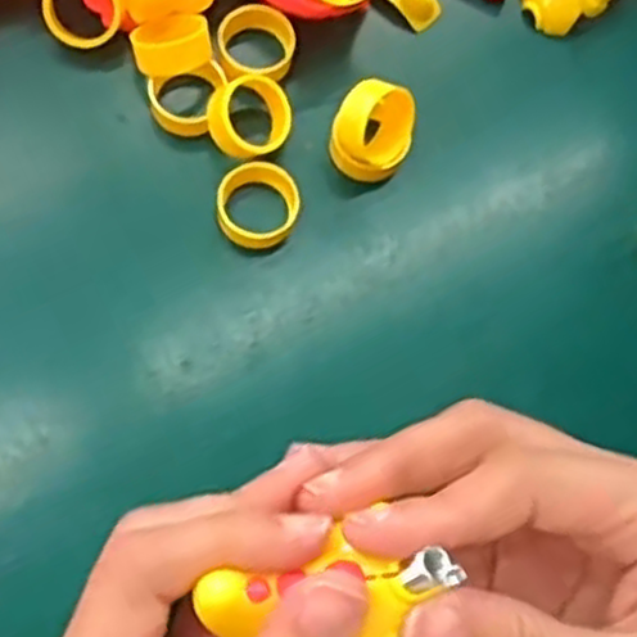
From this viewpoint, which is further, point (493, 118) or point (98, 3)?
point (493, 118)

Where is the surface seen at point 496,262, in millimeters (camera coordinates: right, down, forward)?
(57, -18, 313)

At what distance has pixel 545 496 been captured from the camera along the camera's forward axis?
21.5 cm

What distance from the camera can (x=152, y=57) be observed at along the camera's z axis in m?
0.302

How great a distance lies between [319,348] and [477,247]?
0.062 m

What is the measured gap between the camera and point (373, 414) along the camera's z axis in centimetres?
30.4

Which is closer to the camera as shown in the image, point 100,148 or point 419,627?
point 419,627

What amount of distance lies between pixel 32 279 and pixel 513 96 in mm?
174

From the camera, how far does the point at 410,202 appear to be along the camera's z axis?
12.37 inches

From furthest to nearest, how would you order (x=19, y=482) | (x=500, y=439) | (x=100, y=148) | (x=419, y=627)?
(x=100, y=148) > (x=19, y=482) > (x=500, y=439) > (x=419, y=627)

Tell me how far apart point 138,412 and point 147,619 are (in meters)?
0.091

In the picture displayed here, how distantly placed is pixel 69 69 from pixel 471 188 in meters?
0.139

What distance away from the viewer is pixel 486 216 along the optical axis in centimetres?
31.4

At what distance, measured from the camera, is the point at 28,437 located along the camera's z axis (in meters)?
0.277

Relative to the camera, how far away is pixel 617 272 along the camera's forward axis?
321mm

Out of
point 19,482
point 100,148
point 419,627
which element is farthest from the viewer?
point 100,148

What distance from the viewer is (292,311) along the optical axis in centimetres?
29.8

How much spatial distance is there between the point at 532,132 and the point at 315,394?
119 mm

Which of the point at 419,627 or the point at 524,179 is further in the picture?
the point at 524,179

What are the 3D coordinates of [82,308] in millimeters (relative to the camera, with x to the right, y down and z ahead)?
(-74, -3, 295)

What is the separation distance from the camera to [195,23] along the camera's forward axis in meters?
0.303

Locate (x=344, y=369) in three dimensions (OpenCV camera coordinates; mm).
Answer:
(8, 16, 300)

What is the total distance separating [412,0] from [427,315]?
0.111m
